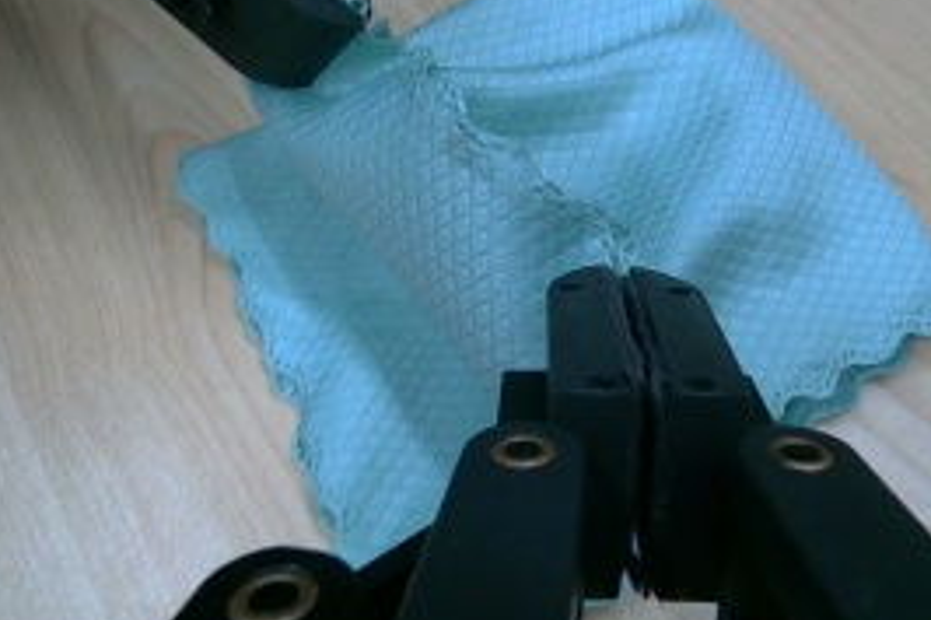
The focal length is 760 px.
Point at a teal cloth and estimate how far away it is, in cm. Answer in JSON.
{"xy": [575, 127], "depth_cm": 14.9}
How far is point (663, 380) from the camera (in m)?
0.075
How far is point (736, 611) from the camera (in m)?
0.073
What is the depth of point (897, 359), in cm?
14.6
